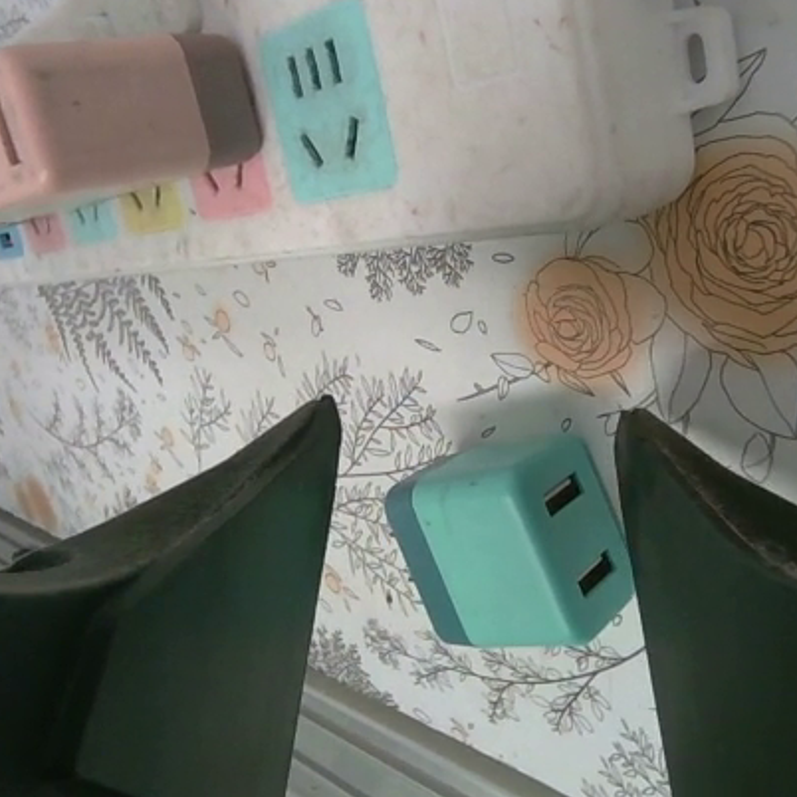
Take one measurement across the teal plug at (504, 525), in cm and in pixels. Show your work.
Physical size: about 4.4 cm
Opposite edges: (474, 449), (552, 646)
Size in the image = sqrt((552 - 474)^2 + (646 - 449)^2) = 212 px
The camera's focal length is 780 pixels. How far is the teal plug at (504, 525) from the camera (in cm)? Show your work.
Distance from the camera = focal length * physical size / size in the image = 780 * 4.4 / 212 = 16.2 cm
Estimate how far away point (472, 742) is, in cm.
23.8
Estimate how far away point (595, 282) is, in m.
0.156
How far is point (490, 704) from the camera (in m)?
0.225
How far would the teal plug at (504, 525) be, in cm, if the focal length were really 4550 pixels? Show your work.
Distance from the camera = focal length * physical size / size in the image = 4550 * 4.4 / 212 = 94.4 cm
